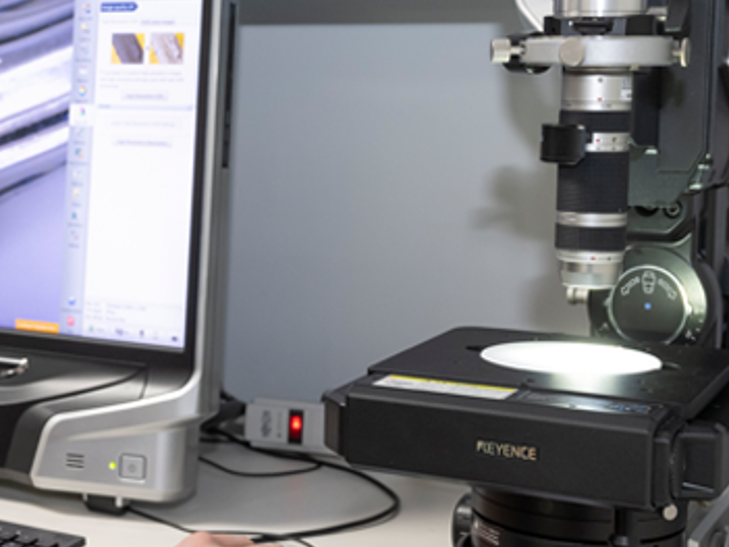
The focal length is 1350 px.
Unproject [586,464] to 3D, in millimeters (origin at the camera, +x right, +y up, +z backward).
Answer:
(114, -100, -749)

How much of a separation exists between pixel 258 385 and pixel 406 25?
45 cm

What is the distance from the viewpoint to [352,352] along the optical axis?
1560 millimetres

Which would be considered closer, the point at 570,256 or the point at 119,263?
the point at 570,256

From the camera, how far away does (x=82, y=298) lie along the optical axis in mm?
1262

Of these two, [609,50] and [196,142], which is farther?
[196,142]

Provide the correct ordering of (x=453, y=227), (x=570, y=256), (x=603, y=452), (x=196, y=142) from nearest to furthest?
1. (x=603, y=452)
2. (x=570, y=256)
3. (x=196, y=142)
4. (x=453, y=227)

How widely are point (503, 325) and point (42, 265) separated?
509 millimetres

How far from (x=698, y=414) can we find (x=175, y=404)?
1.75 feet

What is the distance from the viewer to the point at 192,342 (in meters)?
1.22

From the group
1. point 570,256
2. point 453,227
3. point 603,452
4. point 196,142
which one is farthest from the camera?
point 453,227

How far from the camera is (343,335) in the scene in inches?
61.4

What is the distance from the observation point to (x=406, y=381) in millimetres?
831

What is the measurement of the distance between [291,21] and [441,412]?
847 millimetres

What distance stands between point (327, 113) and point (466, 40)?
177mm

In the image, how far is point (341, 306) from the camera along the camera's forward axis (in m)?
1.56

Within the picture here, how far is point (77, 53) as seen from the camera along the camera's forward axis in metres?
1.26

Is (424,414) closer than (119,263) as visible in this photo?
Yes

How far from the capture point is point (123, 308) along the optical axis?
4.10 feet

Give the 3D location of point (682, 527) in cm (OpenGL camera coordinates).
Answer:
(18, -15, -83)

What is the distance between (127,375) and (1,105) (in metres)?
0.29

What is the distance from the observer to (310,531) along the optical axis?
1.23 m

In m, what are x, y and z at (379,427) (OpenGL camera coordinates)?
(0.01, -0.09, -0.80)
